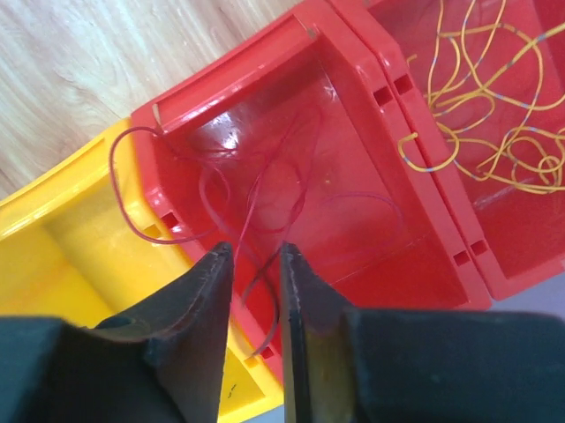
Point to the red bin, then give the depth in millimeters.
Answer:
(390, 264), 263 millimeters

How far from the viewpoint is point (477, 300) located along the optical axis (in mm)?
197

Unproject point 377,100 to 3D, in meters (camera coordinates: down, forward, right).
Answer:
(-0.049, 0.168, 0.042)

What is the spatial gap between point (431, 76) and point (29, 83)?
246 millimetres

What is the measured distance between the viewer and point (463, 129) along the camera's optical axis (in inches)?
9.43

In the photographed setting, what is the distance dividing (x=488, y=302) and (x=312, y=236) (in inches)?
4.46

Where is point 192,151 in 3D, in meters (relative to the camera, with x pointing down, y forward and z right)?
(-0.037, 0.232, -0.056)

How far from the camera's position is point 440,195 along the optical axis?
18.1cm

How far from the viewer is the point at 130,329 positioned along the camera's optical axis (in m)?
0.068

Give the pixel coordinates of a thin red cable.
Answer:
(252, 210)

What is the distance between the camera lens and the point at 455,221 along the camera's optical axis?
0.607ft

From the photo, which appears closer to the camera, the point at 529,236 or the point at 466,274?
the point at 466,274

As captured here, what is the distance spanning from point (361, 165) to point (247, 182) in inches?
3.00

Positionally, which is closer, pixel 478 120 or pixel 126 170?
pixel 126 170

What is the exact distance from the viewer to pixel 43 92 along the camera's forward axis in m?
0.232

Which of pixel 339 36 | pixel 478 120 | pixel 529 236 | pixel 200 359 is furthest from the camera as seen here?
pixel 478 120

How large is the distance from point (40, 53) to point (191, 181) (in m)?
0.127

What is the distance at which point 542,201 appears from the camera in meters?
0.229

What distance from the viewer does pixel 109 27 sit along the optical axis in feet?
0.727
